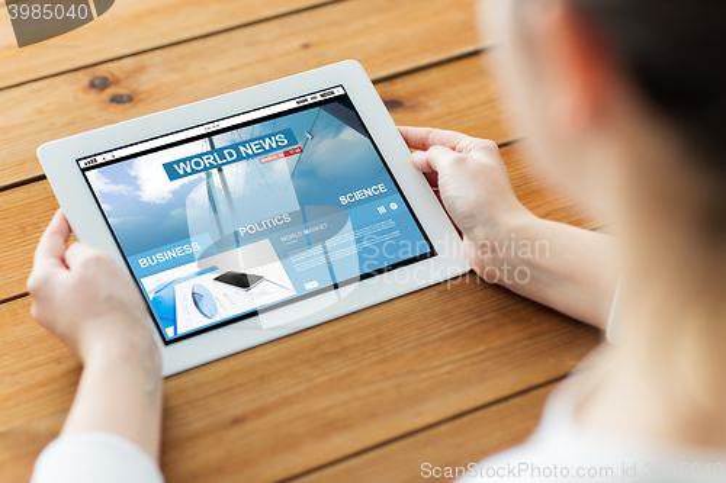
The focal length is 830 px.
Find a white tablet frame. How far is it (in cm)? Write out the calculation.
Position in the image: (235, 105)
Edges: (50, 180), (456, 232)
Size in the image = √((456 - 50)² + (232 - 180)²) = 409 px
Real size ≈ 29.7 cm
Distance from the camera = focal length · real size / size in the image = 830 · 29.7 / 409 = 60.3 cm
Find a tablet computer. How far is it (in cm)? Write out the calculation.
Position in the image: (256, 212)
Edges: (64, 209), (442, 209)
Size in the image = 442 - 64 = 378 px
Real size ≈ 27.0 cm
Distance from the camera = focal length · real size / size in the image = 830 · 27.0 / 378 = 59.3 cm
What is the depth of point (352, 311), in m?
0.585
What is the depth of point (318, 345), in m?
0.569
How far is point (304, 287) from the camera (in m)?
0.581
